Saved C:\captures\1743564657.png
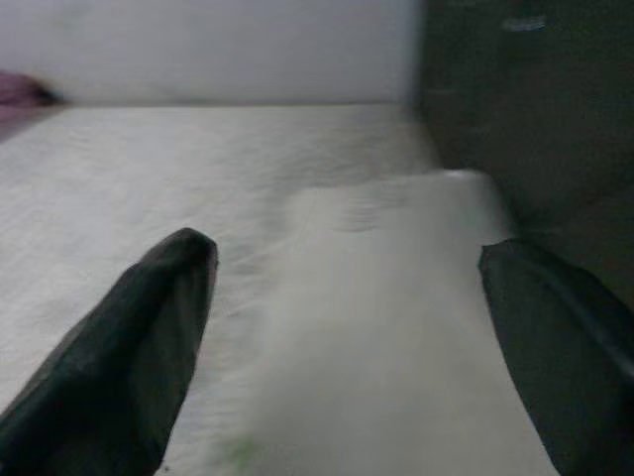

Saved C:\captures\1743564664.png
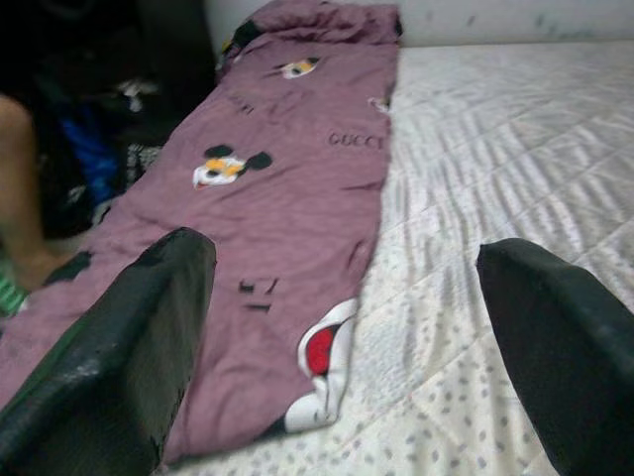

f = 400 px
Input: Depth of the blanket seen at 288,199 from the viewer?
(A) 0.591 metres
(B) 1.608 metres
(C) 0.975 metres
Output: A
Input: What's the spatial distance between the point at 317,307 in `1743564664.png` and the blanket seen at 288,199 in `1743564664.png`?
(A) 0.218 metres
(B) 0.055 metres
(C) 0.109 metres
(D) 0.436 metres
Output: A
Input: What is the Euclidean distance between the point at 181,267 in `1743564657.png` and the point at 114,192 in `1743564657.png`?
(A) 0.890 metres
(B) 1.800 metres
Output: A
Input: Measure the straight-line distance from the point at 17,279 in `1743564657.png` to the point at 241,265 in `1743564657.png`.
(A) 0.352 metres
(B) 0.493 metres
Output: A
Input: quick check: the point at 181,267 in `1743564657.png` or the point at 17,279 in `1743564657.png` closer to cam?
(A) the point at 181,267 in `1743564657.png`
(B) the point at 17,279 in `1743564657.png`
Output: A
